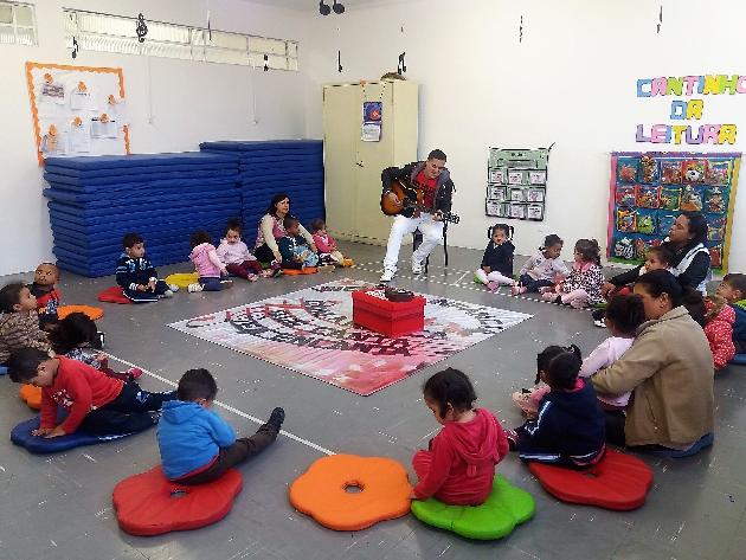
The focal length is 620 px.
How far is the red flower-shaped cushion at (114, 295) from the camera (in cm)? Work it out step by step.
Endpoints: (97, 297), (130, 300)
Real size ≈ 33.4 cm
Size in pixels = √((130 - 97)² + (300 - 297)²) = 33 px
Depth = focal length × real size / size in pixels = 620 × 33.4 / 33 = 627.5 cm
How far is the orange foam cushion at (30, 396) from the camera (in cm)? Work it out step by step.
Endpoints: (31, 384), (31, 409)
Real size ≈ 15.6 cm
Size in pixels = 409 - 384 = 25 px
Depth = focal length × real size / size in pixels = 620 × 15.6 / 25 = 386.9 cm
